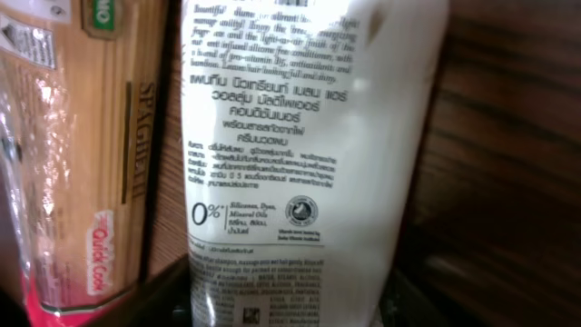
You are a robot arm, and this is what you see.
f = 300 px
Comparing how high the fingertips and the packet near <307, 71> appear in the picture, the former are lower.
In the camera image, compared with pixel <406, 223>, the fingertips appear lower.
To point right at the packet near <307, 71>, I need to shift 0cm to the right and 6cm up.
